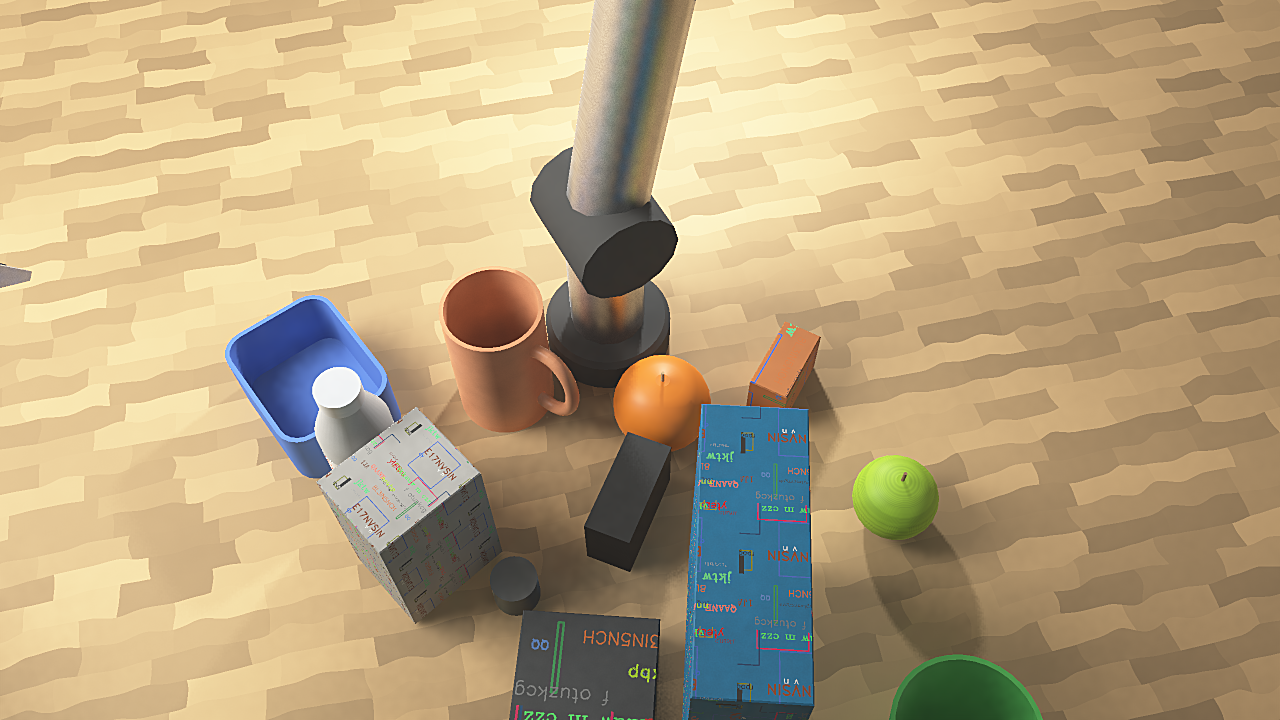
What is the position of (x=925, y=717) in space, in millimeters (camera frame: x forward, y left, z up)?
(726, -183, -229)

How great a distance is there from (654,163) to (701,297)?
22.5 cm

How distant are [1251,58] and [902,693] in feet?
2.526

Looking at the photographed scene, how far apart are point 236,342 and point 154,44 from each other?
418 millimetres

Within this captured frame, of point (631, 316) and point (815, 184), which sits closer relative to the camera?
point (631, 316)

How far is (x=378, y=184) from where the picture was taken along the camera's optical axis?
998 millimetres

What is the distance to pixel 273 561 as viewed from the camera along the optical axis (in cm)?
81.1

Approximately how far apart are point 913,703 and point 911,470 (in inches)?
6.40

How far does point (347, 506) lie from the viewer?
695mm

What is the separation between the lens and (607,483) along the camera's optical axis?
0.785 m

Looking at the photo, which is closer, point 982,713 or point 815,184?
point 982,713

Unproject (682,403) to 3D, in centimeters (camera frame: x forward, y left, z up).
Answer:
(80.8, -3.0, -3.1)

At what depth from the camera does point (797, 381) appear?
2.769ft

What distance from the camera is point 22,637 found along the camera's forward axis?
2.565ft

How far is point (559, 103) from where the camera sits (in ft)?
3.444

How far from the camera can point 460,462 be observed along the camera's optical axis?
71.1 centimetres

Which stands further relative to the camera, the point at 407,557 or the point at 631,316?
the point at 631,316
